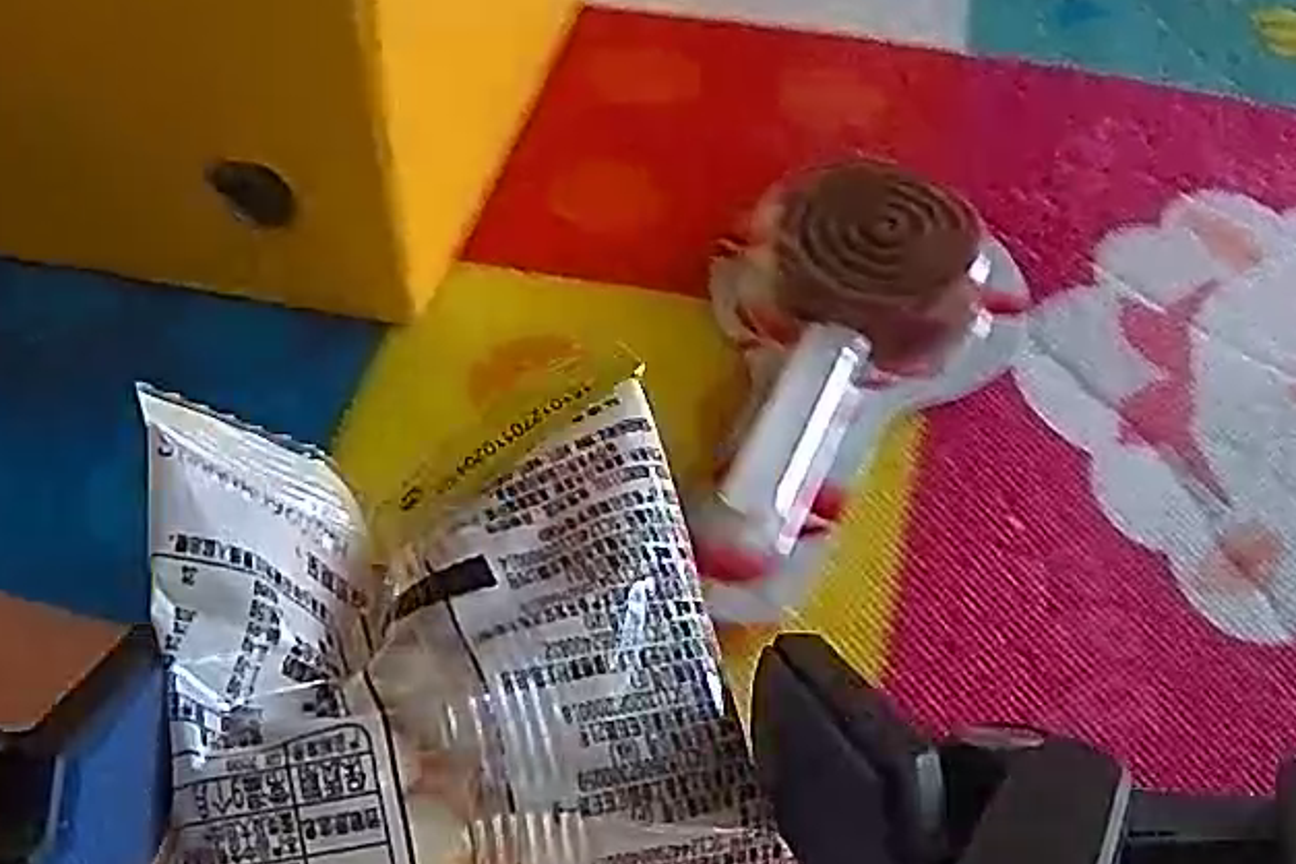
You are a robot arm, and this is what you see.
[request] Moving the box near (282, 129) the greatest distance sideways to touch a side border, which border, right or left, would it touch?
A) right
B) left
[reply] A)
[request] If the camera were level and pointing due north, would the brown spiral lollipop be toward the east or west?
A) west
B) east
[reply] B)
